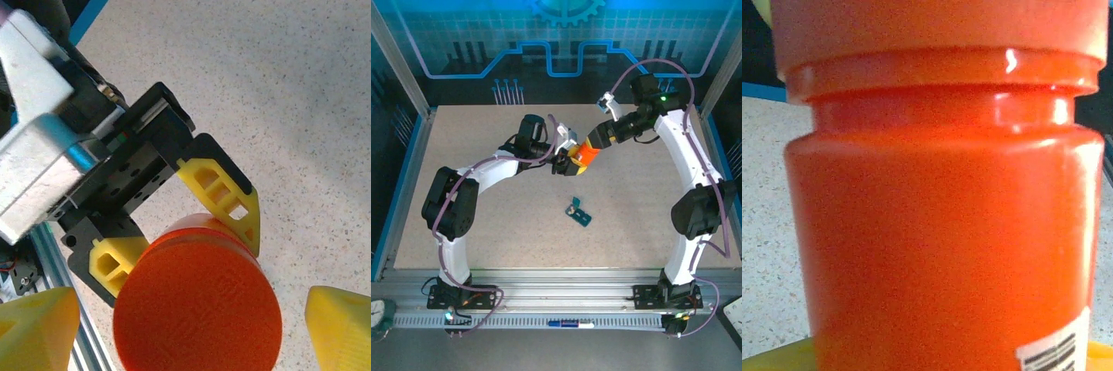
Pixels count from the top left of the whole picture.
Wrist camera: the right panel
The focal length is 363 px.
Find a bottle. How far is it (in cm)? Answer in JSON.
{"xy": [939, 260], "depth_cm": 4.6}
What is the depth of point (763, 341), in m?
0.278
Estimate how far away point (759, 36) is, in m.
0.558
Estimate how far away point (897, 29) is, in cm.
4.2
